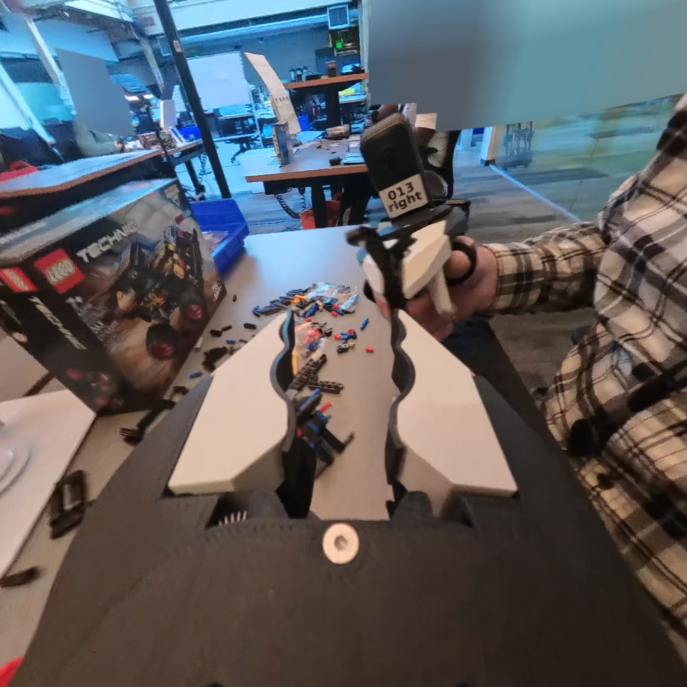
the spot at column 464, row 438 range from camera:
0.07 m
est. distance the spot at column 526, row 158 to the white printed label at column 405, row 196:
4.50 m
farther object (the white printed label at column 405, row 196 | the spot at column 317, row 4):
the spot at column 317, row 4
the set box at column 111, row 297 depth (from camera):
0.29 m
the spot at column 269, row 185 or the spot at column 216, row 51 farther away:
the spot at column 216, row 51
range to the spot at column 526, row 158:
3.56 m
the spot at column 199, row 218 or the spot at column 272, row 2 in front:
the spot at column 199, row 218
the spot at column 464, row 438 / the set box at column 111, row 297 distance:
0.35 m
